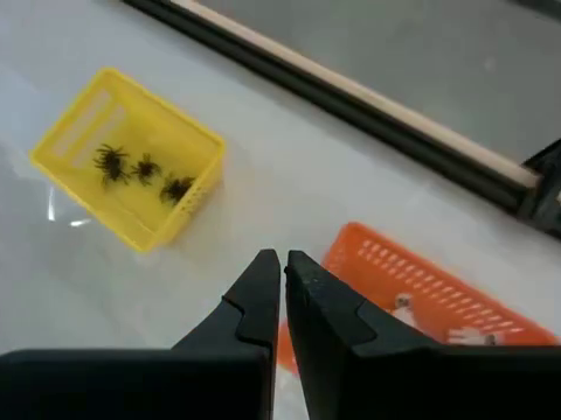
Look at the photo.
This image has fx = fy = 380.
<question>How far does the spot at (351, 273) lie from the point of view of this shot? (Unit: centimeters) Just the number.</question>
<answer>32.1</answer>
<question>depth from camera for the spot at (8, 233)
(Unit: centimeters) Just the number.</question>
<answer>36.6</answer>
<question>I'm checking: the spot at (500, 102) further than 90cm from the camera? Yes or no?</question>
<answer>yes</answer>
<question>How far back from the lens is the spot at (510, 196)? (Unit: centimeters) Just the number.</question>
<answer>31.6</answer>
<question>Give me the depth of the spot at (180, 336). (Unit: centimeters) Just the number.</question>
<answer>32.3</answer>
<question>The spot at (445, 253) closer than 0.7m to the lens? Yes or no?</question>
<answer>yes</answer>
